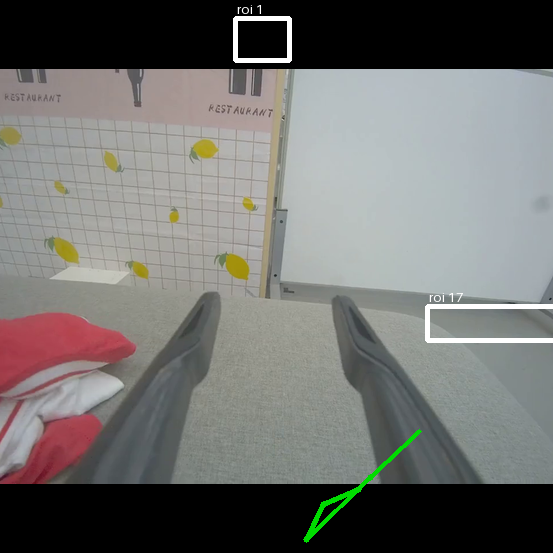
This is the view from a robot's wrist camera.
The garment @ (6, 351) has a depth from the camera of 17.8 cm.
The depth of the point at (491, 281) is 119.1 cm.
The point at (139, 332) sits 32.9 cm from the camera.
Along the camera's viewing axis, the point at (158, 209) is 88.4 cm out.
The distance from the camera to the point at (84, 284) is 43.5 cm.
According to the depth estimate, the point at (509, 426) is 27.8 cm from the camera.
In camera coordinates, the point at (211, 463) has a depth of 20.4 cm.
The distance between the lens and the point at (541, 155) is 98.5 cm.
